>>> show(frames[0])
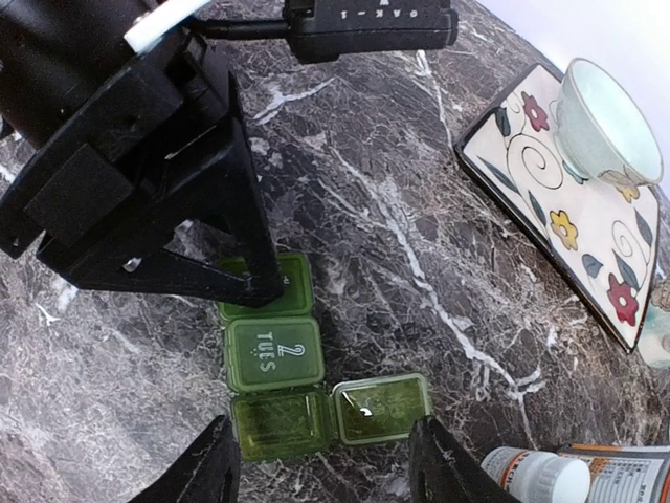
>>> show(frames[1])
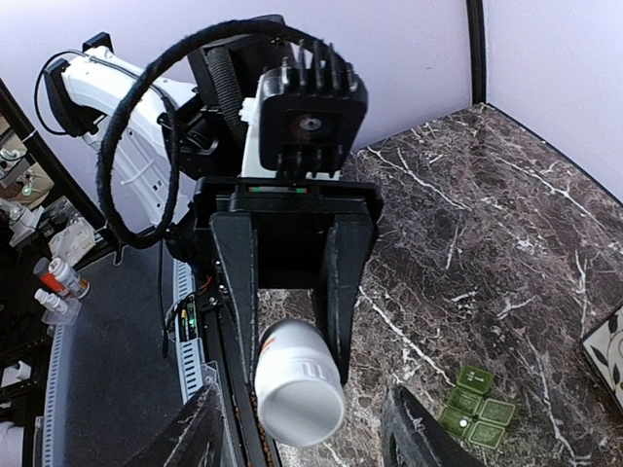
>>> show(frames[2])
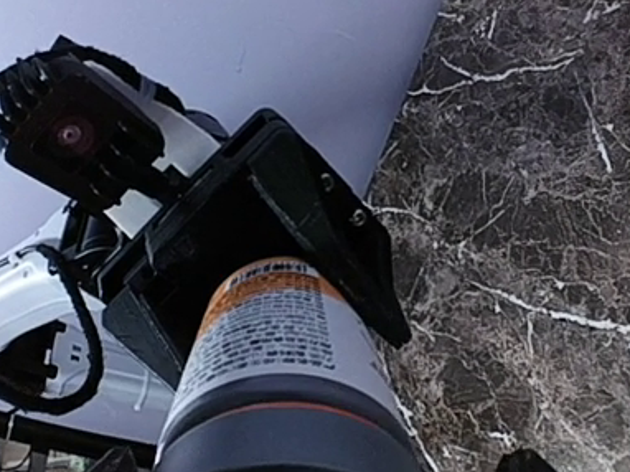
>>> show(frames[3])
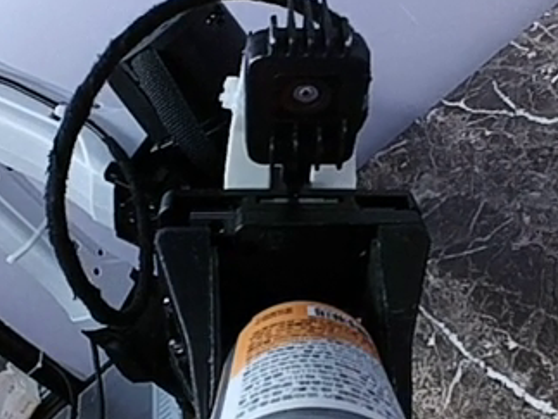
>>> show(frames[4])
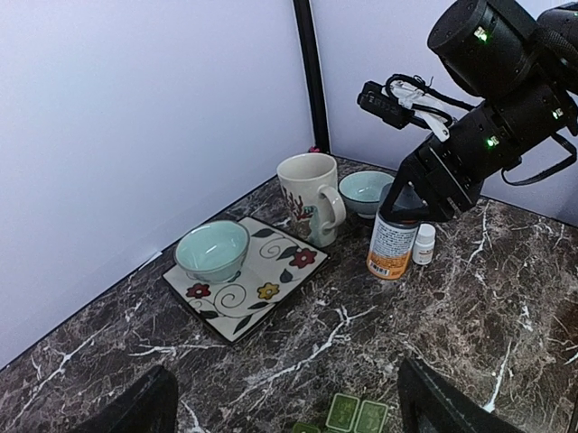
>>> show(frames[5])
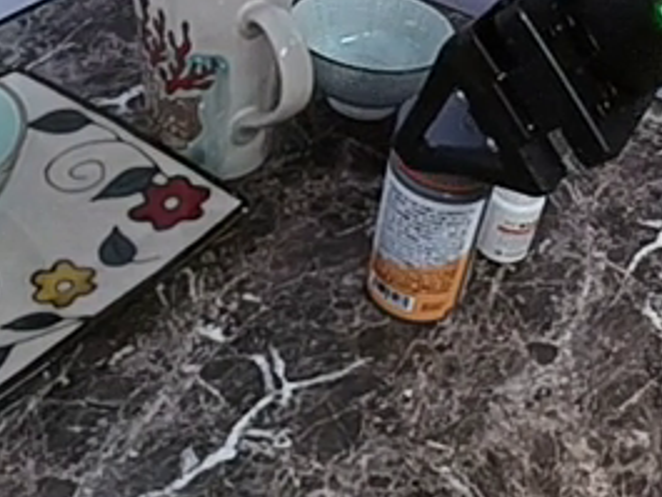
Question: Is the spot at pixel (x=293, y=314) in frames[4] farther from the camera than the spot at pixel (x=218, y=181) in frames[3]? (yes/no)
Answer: yes

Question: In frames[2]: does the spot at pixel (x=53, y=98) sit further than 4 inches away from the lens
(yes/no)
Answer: yes

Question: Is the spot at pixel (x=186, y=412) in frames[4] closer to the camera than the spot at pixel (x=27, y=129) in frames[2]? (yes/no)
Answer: no

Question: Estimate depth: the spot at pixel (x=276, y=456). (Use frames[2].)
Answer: 3.0 inches

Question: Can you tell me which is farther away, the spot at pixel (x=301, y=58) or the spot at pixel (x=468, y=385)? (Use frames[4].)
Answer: the spot at pixel (x=301, y=58)

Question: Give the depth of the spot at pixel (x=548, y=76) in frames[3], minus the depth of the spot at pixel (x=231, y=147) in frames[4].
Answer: -4.0 inches

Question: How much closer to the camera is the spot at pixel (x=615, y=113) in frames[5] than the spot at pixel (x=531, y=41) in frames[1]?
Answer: 7.9 inches

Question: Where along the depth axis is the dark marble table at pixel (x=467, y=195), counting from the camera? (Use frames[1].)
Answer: 21.7 inches

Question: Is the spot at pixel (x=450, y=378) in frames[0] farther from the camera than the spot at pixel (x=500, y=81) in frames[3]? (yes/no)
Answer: no

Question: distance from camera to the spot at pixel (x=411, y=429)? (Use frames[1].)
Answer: 2.7 inches

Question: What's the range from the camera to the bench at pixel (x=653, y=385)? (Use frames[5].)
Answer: 16.8 inches

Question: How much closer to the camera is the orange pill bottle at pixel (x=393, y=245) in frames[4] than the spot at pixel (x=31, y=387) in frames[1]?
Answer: 7.7 inches

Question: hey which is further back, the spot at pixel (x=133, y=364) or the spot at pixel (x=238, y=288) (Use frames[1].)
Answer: the spot at pixel (x=133, y=364)

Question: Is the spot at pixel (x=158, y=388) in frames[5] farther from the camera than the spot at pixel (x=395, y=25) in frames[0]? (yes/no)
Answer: yes

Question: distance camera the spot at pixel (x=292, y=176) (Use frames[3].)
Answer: 8.5 inches

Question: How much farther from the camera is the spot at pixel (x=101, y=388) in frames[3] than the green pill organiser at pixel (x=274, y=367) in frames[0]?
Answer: 24.4 inches

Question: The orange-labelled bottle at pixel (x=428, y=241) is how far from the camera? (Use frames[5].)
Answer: 15.8 inches

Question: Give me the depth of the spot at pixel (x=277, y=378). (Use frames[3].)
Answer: 5.0 inches

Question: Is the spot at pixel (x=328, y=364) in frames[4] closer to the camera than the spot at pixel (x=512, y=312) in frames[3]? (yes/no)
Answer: yes

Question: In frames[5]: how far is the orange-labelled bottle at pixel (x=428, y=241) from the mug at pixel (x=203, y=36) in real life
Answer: 6.1 inches

